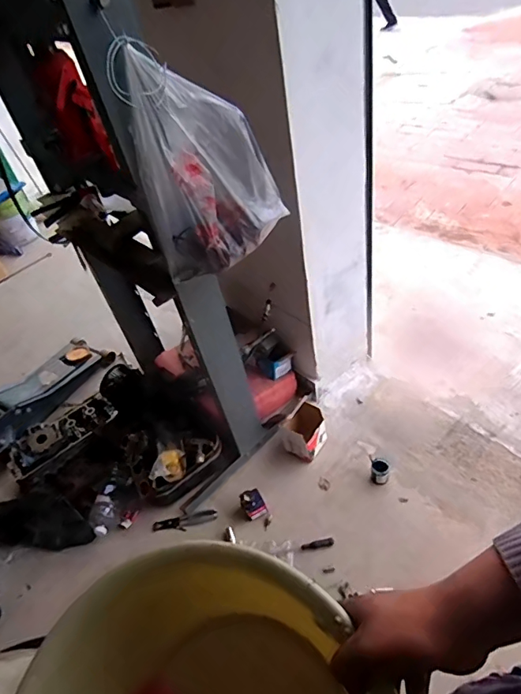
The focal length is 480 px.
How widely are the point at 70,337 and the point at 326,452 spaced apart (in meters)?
1.472

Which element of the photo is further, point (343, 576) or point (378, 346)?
point (378, 346)

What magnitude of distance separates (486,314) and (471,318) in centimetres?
7.5

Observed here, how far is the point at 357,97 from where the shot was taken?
128.1 cm

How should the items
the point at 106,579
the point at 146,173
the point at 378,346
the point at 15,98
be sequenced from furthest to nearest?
the point at 378,346 → the point at 15,98 → the point at 146,173 → the point at 106,579

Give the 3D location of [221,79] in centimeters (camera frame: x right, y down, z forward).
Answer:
(-12.5, -86.0, 152.6)

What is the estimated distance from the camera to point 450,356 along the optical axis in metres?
1.944

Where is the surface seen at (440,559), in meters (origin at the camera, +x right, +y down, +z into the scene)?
(0.520, 0.616, 1.376)

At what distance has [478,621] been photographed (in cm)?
33.5

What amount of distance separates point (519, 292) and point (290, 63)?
1.690 m

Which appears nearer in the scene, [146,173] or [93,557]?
[146,173]

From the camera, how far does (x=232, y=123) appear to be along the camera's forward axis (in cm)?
96.2

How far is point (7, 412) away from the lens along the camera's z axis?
1870 millimetres

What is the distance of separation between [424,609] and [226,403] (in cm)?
119.0

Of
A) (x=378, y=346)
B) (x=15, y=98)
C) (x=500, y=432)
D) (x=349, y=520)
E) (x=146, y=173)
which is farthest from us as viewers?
(x=378, y=346)

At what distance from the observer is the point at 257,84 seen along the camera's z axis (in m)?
1.490

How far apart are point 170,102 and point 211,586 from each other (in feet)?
2.677

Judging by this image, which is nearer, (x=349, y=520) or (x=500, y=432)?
(x=349, y=520)

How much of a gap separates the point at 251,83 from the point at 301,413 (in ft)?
3.522

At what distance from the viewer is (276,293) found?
163.4 cm

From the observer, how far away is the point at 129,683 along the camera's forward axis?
0.497 metres

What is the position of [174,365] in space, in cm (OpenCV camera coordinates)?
(-33.8, 7.3, 187.3)

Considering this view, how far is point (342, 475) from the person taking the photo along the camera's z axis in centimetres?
157.8
